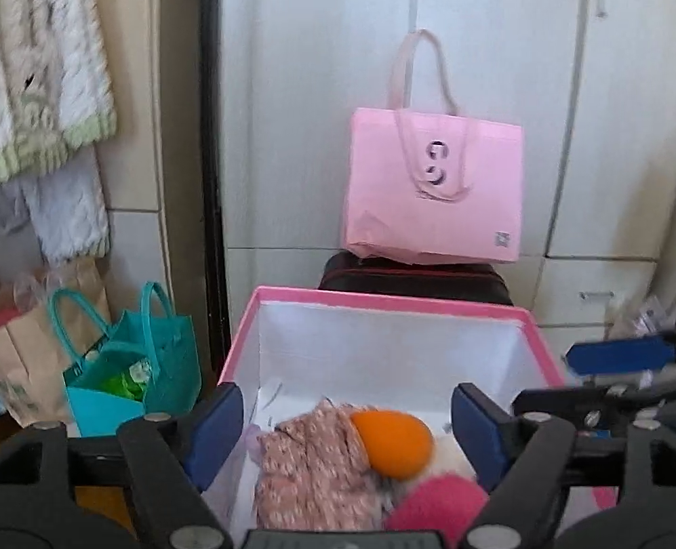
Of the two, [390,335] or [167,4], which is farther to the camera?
[167,4]

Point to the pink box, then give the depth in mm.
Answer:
[384,304], 365 mm

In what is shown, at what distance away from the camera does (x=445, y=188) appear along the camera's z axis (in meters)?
0.870

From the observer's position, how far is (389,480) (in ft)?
0.919

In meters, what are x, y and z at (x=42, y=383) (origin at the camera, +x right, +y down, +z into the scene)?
(-0.586, 0.215, 0.865)

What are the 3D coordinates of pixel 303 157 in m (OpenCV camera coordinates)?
(-0.067, -0.226, 0.959)

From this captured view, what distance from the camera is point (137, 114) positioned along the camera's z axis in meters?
1.004

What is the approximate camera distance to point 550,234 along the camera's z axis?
1053mm

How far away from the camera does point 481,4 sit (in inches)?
32.59

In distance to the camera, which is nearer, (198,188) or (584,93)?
(584,93)

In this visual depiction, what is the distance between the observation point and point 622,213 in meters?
1.034

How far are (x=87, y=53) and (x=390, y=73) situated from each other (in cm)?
58.0

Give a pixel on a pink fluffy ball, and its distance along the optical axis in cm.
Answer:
(435,504), 23.6 cm

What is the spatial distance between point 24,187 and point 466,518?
40.95 inches

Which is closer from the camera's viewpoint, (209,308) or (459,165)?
(459,165)

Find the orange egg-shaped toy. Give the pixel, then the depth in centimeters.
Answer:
(394, 441), 27.7 centimeters

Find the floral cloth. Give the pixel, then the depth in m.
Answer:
(313, 470), 0.261 m

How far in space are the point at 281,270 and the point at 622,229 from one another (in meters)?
0.792

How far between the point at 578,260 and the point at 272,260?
698mm

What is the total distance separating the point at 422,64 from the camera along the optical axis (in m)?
0.883

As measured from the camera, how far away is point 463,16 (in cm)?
83.9
